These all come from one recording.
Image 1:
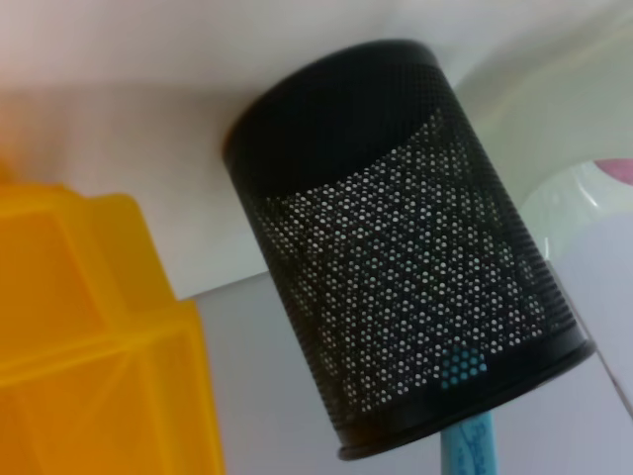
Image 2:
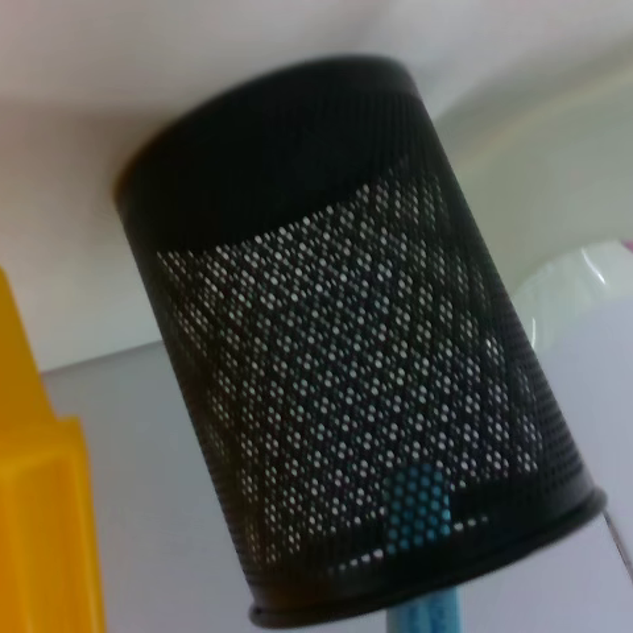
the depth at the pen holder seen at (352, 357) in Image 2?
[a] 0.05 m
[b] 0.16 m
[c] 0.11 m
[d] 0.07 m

[b]

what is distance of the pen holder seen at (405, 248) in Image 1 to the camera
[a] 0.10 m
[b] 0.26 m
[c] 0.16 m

[c]

